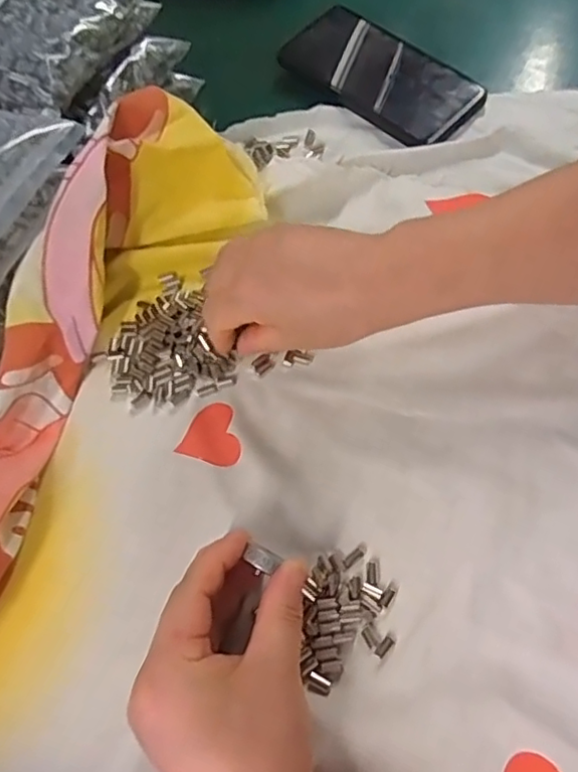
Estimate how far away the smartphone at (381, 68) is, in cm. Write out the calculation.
Opposite edges: (300, 30), (460, 127)
True span parallel to the image plane ≈ 14.7 cm
Apparent span = sqrt((460 - 300)^2 + (127 - 30)^2) = 187 px
Focal length ≈ 610 px
Distance from the camera = focal length * true span / apparent span = 610 * 14.7 / 187 = 48.0 cm
